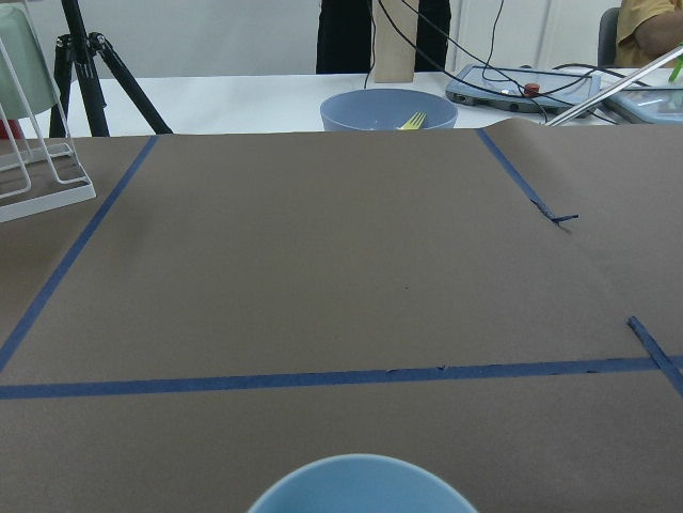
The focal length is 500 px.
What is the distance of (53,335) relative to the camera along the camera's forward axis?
31.9cm

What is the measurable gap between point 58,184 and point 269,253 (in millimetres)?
248

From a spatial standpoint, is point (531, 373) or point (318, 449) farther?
point (531, 373)

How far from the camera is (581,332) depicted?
31.9cm

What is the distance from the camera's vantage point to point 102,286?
14.18 inches

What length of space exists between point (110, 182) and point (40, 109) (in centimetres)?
8.8

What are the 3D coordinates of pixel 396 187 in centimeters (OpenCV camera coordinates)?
(5.4, -7.1, 48.9)

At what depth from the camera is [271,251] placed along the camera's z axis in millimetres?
397

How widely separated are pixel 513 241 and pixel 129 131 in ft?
2.417

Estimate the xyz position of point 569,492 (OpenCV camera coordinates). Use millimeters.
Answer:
(106, 109, 231)

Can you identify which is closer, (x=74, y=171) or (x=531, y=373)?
(x=531, y=373)

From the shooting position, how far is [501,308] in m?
0.340

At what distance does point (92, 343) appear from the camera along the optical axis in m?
0.313

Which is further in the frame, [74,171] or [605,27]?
[605,27]

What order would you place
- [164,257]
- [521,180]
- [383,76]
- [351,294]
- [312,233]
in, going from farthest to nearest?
[383,76]
[521,180]
[312,233]
[164,257]
[351,294]

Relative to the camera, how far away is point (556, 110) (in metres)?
0.956

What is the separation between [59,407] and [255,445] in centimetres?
11.4

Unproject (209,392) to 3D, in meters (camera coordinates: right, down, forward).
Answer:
(-0.075, 0.075, 0.281)

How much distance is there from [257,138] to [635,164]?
0.425m

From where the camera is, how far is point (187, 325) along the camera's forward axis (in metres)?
0.326

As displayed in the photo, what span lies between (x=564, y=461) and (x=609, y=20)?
1732 mm

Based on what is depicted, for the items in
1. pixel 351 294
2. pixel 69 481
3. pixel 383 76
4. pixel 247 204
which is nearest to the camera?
pixel 69 481

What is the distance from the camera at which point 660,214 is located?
0.444 m
